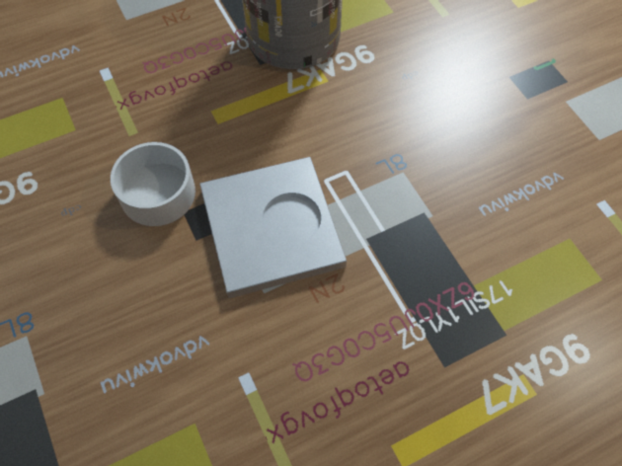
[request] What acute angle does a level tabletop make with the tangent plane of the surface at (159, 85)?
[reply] 0°.
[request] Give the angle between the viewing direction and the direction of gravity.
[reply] 28°.
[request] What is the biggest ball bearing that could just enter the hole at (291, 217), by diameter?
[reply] 0.04 meters.
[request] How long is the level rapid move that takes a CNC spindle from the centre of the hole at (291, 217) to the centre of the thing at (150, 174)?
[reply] 0.10 meters.
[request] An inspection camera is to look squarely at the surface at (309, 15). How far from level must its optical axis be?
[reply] 0°.
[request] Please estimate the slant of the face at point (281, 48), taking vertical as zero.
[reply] 0°.
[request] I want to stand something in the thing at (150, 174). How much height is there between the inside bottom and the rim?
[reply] 0.02 meters.
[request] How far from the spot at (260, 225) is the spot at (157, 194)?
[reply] 0.08 meters.
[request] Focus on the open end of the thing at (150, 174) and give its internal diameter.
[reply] 0.05 meters.
